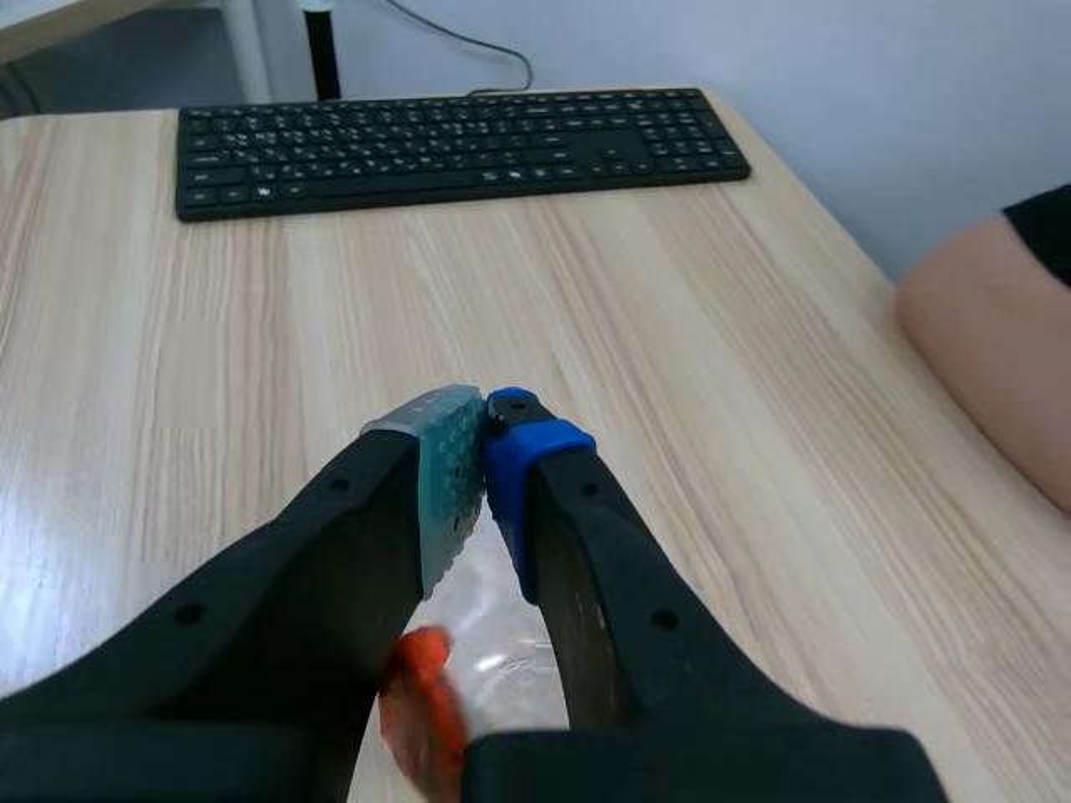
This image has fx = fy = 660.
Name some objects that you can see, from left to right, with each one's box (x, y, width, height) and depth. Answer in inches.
black keyboard: [176, 89, 574, 132]; 17.2 in
clear plastic container: [408, 507, 159, 232]; 10.2 in

